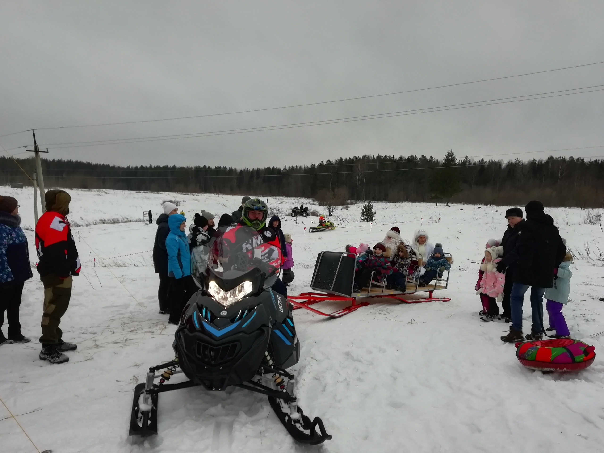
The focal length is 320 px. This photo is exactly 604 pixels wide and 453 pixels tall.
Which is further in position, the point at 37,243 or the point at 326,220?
the point at 326,220

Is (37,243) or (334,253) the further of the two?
(334,253)

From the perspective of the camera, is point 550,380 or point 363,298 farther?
point 363,298

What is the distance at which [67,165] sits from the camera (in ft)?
243

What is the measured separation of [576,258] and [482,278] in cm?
893

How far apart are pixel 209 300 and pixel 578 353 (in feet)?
11.3

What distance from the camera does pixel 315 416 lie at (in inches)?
105

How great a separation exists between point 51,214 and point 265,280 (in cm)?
267

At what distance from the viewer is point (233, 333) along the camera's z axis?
7.84ft

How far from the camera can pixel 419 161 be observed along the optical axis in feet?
152

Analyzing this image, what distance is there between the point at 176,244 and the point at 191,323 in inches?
105

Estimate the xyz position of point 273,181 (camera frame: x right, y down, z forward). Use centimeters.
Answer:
(-595, -942, 6562)

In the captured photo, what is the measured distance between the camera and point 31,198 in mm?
31641

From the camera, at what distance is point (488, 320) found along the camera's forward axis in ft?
15.5

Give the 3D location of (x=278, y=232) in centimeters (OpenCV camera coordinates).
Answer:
(-47, 13, 647)

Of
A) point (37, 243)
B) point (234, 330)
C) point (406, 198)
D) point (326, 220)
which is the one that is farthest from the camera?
point (406, 198)

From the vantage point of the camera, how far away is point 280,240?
6172 mm

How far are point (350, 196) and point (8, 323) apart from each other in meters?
53.0

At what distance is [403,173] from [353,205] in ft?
69.8

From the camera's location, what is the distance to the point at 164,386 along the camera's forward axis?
2.57 metres

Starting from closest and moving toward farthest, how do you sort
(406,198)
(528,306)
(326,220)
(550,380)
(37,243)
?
(550,380) → (37,243) → (528,306) → (326,220) → (406,198)

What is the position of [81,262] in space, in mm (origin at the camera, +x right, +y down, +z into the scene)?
(-7489, 1241, 10766)

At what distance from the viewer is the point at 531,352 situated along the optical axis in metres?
3.05
